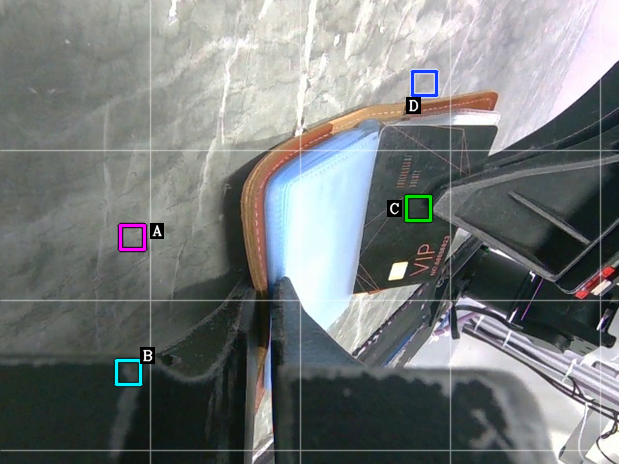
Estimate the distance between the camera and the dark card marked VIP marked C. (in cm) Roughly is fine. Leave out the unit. 19
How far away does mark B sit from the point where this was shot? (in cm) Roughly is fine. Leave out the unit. 3
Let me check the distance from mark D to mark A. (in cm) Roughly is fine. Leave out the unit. 16
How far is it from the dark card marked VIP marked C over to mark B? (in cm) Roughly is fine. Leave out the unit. 17
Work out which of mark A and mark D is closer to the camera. mark A
